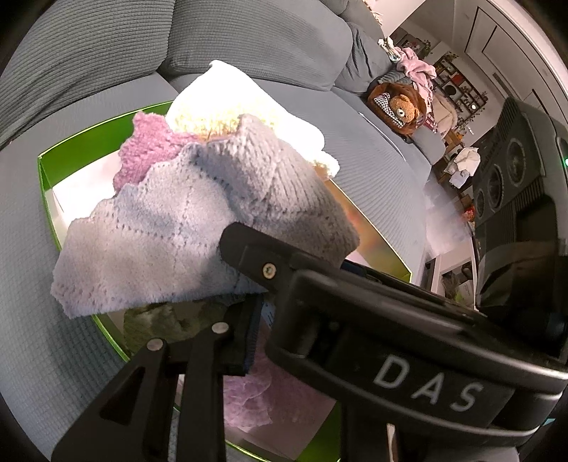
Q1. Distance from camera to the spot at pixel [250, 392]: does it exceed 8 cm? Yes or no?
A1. Yes

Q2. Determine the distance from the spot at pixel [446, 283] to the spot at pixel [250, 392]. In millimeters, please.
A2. Close to 1279 mm.

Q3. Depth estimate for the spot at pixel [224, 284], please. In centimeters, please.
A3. About 9.2 cm from the camera.

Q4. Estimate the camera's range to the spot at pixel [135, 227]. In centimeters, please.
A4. Depth: 7.4 cm.

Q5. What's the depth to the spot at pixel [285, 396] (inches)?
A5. About 4.4 in.

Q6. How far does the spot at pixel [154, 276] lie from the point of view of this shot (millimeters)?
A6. The spot at pixel [154, 276] sits about 79 mm away.

